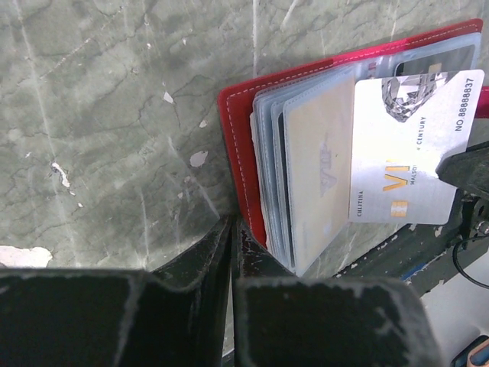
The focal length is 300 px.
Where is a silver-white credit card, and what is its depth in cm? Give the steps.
Position in the image: (413, 120)
Opposite edges: (352, 143), (465, 148)
Apparent size = √((465 − 352)² + (148 − 143)²) = 113 px
Physical size ≈ 5.4 cm
Distance from the camera = focal length × physical size ÷ apparent size = 300 × 5.4 ÷ 113 = 14.3 cm
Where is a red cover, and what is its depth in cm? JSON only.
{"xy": [234, 101], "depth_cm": 12.0}
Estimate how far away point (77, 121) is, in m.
0.104
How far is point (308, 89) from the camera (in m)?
0.123
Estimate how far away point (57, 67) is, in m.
0.095
